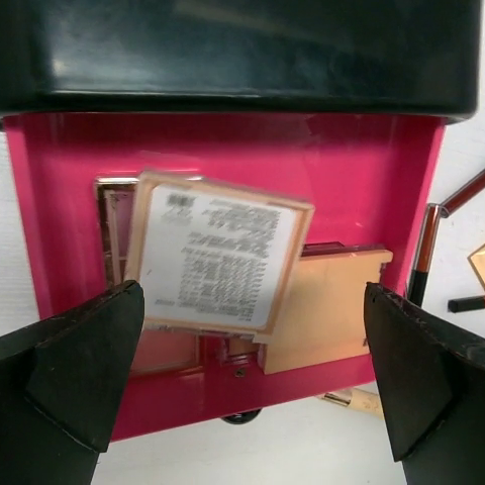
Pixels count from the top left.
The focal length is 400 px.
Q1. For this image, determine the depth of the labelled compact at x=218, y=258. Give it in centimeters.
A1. 17.1 centimeters

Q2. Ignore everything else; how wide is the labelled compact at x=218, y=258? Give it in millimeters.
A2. 71 millimeters

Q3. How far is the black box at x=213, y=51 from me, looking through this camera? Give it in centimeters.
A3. 11.6 centimeters

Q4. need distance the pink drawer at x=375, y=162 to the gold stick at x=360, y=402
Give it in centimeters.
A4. 26.1 centimeters

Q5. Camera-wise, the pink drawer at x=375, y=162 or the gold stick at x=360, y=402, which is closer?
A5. The pink drawer

